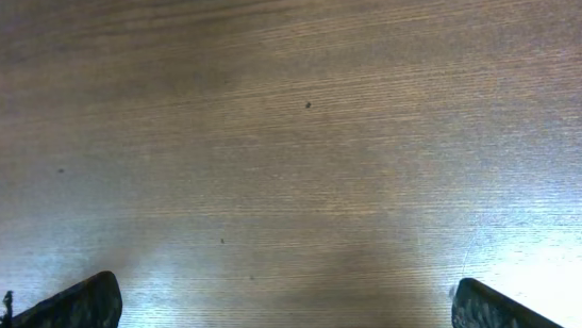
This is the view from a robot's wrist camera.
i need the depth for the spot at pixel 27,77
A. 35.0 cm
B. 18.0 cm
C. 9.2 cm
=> A. 35.0 cm
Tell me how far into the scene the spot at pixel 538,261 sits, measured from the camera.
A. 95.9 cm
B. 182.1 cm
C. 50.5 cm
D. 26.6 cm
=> D. 26.6 cm
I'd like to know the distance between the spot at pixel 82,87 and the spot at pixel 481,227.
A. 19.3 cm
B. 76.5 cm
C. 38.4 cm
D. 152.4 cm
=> C. 38.4 cm
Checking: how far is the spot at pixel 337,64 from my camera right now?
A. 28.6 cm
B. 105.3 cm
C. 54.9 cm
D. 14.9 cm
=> A. 28.6 cm
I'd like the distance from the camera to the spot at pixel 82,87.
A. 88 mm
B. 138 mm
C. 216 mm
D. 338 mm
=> D. 338 mm
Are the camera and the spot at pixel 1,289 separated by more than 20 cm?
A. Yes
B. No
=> A. Yes
